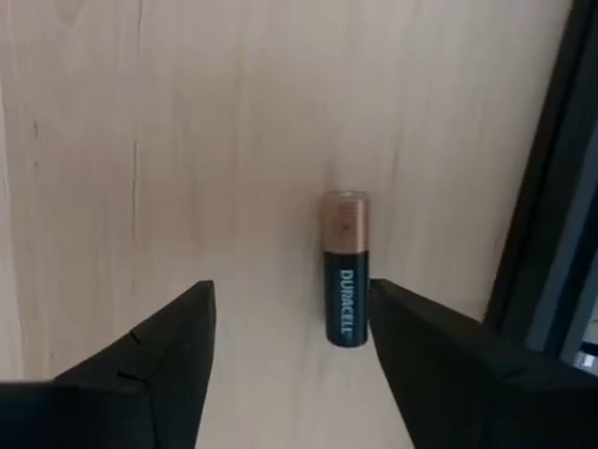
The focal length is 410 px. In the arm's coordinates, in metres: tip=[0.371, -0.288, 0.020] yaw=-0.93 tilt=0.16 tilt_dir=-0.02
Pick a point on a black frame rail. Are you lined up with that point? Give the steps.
Black frame rail: pixel (550, 187)
Going straight down, the gripper lands at: (279, 267)
Error right in the image: about 0.083 m
Error up in the image: about 0.027 m
Image right, in the arm's axes = (cos(yaw), sin(yaw)) = (cos(-0.93), sin(-0.93)) = (0.598, -0.802)
Image up, in the arm's axes = (-sin(yaw), cos(yaw)) = (0.802, 0.598)
Move = error right * image right + error up * image up = 0.083 * (0.598, -0.802) + 0.027 * (0.802, 0.598) = (0.071, -0.050) m
Target = tip + move = (0.371, -0.288) + (0.071, -0.050) = (0.442, -0.338) m
Length of the move = sqrt(0.071^2 + (-0.050)^2) = 0.087 m
Lined up (within 0.02 m)? 0.087 >= 0.02, so no
